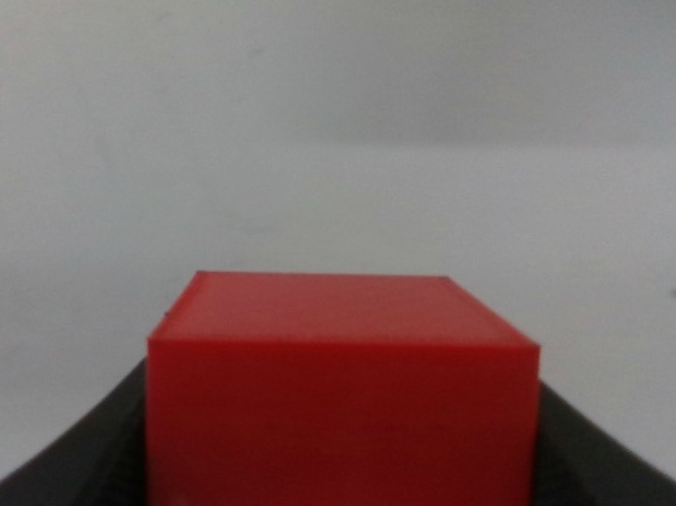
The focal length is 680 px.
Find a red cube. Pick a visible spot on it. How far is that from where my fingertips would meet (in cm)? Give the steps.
Where the fingertips would meet: pixel (317, 422), depth: about 11.9 cm
Red cube: pixel (343, 388), depth: about 8.4 cm
Ahead = object depth - fingertip depth = 8.4 - 11.9 = -3.5 cm
Right of the fingertips: about 0.1 cm
Down from the fingertips: about -1.4 cm
Total distance = sqrt(ahead^2 + right^2 + down^2) = sqrt((-3.5)^2 + 0.1^2 + (-1.4)^2) = 3.8 cm
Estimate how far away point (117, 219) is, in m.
0.213
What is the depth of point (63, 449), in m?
0.085
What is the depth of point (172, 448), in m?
0.088
